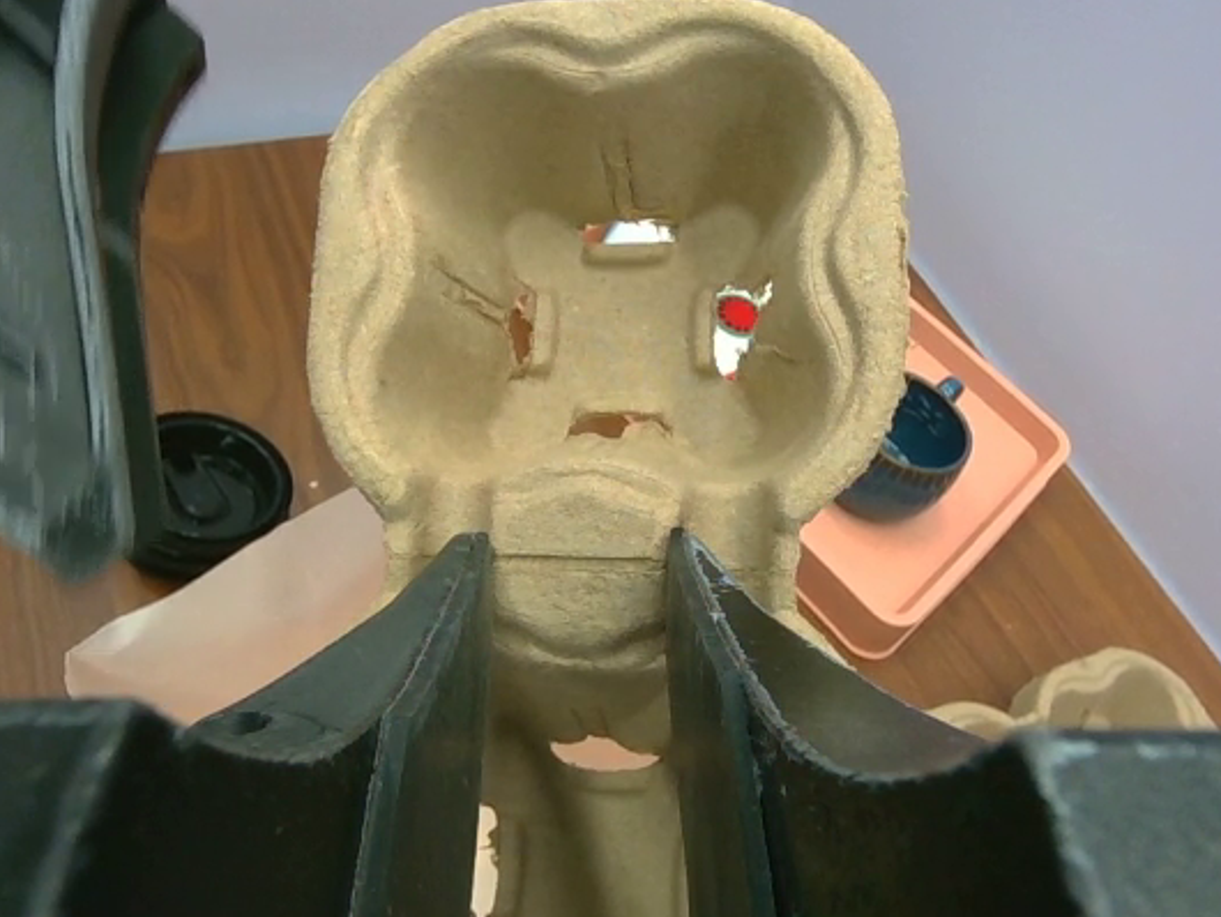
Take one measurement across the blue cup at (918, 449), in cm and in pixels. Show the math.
Physical span ~ 10.6 cm
Edge pixels: (877, 522), (958, 380)
Apparent span = sqrt((958 - 877)**2 + (522 - 380)**2) = 163 px
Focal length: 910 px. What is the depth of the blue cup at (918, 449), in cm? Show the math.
Distance from the camera = focal length * physical span / apparent span = 910 * 10.6 / 163 = 59.2 cm
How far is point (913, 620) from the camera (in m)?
0.509
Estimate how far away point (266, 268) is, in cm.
61.4
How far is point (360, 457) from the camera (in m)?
0.152
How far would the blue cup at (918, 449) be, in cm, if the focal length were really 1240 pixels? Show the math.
Distance from the camera = focal length * physical span / apparent span = 1240 * 10.6 / 163 = 80.6 cm
